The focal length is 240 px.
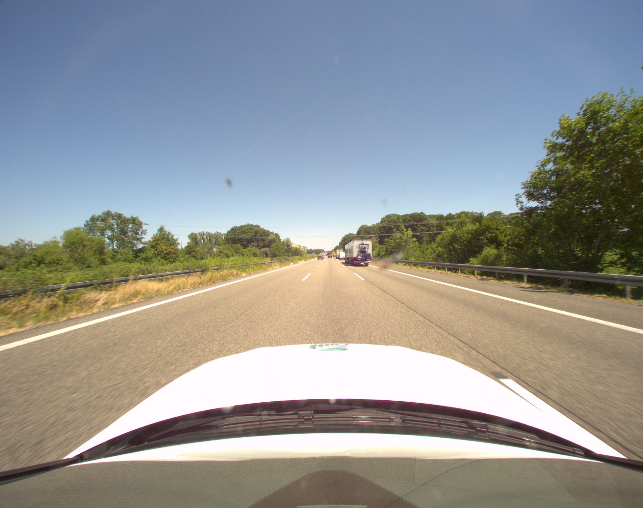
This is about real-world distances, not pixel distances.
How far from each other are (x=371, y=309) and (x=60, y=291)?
29.8 ft

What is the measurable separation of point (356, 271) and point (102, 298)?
17.1 meters

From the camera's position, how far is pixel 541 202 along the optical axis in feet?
46.3

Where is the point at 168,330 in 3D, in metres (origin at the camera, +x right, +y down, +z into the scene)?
(-3.28, 1.59, 5.00)

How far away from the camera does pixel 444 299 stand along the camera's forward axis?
800 centimetres

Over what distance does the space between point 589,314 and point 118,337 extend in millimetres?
10411

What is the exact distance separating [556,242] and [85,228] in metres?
52.0

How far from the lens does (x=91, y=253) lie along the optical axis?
112ft

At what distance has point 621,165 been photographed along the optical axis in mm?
10357

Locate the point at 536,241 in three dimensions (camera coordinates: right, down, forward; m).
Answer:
(12.53, -0.64, 14.30)

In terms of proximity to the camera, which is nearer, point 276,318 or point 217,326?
point 217,326

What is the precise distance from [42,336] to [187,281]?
7.62 meters

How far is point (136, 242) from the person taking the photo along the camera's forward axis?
1518 inches

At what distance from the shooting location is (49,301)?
20.8 feet

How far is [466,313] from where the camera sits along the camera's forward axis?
19.9 ft

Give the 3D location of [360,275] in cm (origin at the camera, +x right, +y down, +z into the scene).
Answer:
(254, 166, 1789)

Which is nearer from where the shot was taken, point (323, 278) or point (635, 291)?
point (635, 291)

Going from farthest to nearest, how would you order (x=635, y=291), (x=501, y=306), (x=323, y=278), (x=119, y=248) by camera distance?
(x=119, y=248) > (x=323, y=278) > (x=635, y=291) > (x=501, y=306)

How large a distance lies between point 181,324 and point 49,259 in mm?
34081

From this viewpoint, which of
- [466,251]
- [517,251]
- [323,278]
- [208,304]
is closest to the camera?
[208,304]

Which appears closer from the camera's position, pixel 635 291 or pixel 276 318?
pixel 276 318

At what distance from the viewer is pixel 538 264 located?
1362cm

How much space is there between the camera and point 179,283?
11.6 metres
